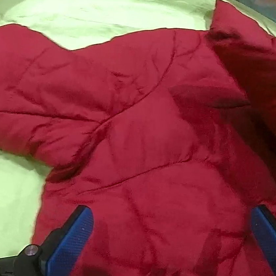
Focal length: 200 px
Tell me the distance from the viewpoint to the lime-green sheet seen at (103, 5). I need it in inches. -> 11.0
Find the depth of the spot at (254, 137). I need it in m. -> 0.183
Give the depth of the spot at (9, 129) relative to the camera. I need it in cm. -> 14.7
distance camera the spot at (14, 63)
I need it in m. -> 0.152
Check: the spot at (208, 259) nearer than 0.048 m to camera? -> no
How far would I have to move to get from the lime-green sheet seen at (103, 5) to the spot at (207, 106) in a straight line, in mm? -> 243
